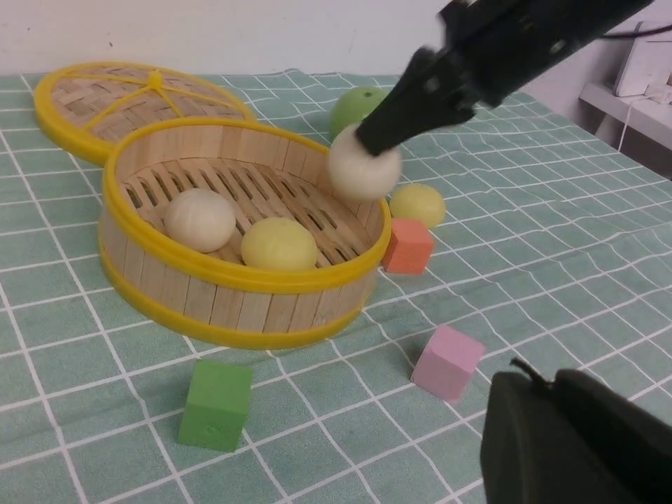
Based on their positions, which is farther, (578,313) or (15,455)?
(578,313)

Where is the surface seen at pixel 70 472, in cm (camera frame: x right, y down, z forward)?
(-13.9, 11.6, 32.4)

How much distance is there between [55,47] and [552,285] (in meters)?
0.572

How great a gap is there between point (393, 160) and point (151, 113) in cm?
27.9

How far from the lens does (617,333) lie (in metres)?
0.573

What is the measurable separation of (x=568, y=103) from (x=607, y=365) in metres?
0.933

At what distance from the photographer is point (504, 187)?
763 mm

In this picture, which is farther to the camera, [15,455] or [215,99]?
[215,99]

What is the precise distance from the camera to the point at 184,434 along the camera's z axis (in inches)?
13.92

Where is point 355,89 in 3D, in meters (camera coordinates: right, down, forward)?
(0.021, -0.182, 0.715)

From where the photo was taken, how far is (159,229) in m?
0.469

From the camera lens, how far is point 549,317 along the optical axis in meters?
0.565

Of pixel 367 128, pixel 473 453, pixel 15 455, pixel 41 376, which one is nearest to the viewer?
pixel 15 455

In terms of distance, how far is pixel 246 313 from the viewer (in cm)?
41.5

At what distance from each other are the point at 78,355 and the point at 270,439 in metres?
0.131

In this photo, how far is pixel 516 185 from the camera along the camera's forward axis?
0.781 metres

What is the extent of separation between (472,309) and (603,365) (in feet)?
0.364

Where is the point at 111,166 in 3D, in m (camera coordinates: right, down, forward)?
(-0.161, -0.061, 0.447)

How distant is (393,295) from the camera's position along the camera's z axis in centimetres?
52.8

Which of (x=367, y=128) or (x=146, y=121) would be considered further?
(x=146, y=121)

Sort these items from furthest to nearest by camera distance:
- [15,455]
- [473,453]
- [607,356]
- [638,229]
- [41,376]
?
[638,229] > [607,356] > [473,453] > [41,376] > [15,455]

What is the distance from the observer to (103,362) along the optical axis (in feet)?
1.273

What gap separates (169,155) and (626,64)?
41.57 inches
